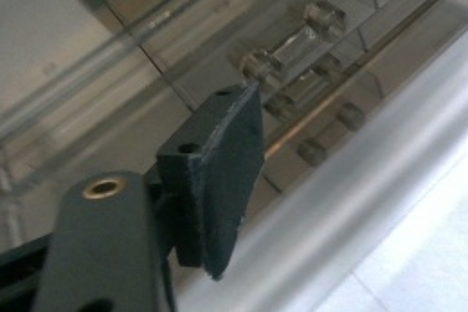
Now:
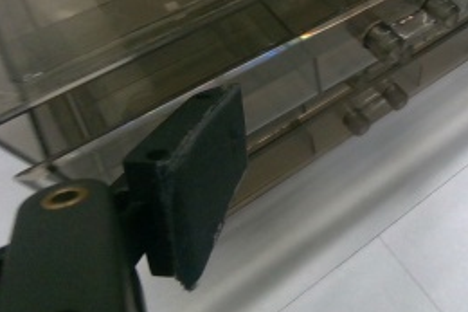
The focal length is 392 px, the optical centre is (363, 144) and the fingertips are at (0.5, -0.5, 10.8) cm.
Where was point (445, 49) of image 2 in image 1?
[400, 51]
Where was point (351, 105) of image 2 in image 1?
[305, 134]
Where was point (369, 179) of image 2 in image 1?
[339, 209]
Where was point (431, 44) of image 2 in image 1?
[373, 51]
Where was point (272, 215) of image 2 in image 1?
[244, 265]
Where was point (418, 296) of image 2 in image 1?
out of view
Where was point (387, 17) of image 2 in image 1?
[268, 41]
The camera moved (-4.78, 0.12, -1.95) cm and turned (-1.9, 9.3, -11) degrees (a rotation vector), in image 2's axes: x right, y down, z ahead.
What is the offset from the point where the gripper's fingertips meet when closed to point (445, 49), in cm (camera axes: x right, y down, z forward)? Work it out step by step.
Match in image 1: (400, 51)
Lens distortion: small
Corrected for the turn = (400, 51) rotated by (1.9, -9.3, 11) degrees = (355, 41)
Shift in x = 355 - 445 = -90 px
Pixels from centre = 355 - 363 = -8 px
Depth = (focal length * move right - pixels from centre * move ahead) / shift = (392 * (-4.78) - (-8) * (-1.95)) / (-90) = (-1873.76 - 15.6) / (-90) = -1889.36 / (-90) = 21.0 cm
Right of the camera = (x - centre x) * depth / focal length = (445 - 363) * 21.0 / 392 = 4.4 cm
Down from the camera = (y - centre y) * depth / focal length = (49 - 144) * 21.0 / 392 = -5.1 cm
Offset = (right, down, depth) - fingertips = (4.4, -5.1, 21.0) - (0.5, -0.5, 10.8) = (3.9, -4.6, 10.2) cm
Would closing now pinch that exact spot? no
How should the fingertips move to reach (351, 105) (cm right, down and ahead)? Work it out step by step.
Match in image 1: (305, 134)
Lens distortion: small
Corrected for the turn = (305, 134) rotated by (1.9, -9.3, 11) degrees = (242, 103)
Shift in x = 242 - 351 = -109 px
Pixels from centre = 242 - 363 = -121 px
Depth = (focal length * move right - pixels from centre * move ahead) / shift = (392 * (-4.78) - (-121) * (-1.95)) / (-109) = (-1873.76 - 235.95) / (-109) = -2109.71 / (-109) = 19.4 cm
Right of the camera = (x - centre x) * depth / focal length = (351 - 363) * 19.4 / 392 = -0.6 cm
Down from the camera = (y - centre y) * depth / focal length = (105 - 144) * 19.4 / 392 = -1.9 cm
Offset = (right, down, depth) - fingertips = (-0.6, -1.9, 19.4) - (0.5, -0.5, 10.8) = (-1.1, -1.4, 8.6) cm
Would closing now pinch that exact spot? no
